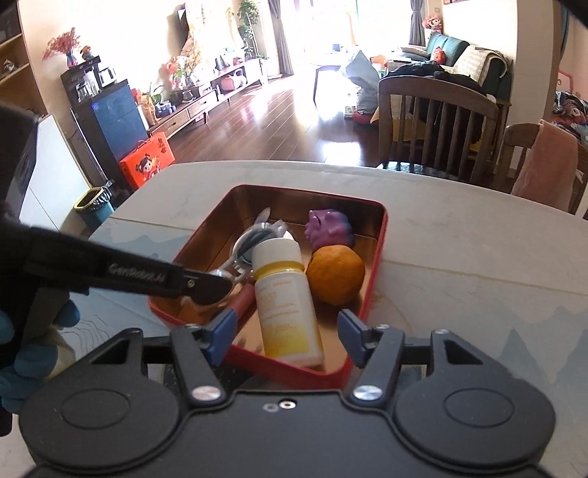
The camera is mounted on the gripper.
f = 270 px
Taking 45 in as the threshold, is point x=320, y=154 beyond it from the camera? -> Yep.
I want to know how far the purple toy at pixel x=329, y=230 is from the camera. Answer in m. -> 0.261 m or so.
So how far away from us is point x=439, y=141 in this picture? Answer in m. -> 0.862 m, roughly.
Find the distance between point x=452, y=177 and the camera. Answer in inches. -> Around 35.4 in.
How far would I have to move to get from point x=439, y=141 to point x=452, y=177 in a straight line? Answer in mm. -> ~150 mm
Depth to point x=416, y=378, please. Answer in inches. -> Somewhere near 8.0 in.
